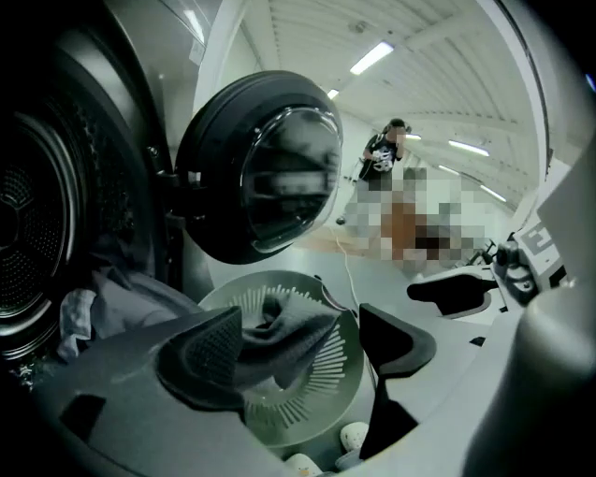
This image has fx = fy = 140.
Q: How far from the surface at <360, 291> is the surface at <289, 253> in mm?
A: ~456 millimeters
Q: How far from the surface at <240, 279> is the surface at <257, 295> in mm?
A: ~100 millimeters
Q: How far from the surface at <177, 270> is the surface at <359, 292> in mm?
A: ~782 millimeters
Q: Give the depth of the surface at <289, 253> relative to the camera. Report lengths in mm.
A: ~825 millimeters
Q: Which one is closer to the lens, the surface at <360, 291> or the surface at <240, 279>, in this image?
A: The surface at <240, 279>
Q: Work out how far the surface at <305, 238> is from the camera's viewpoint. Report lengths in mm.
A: ~1173 millimeters
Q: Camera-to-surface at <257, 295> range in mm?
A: ~367 millimeters
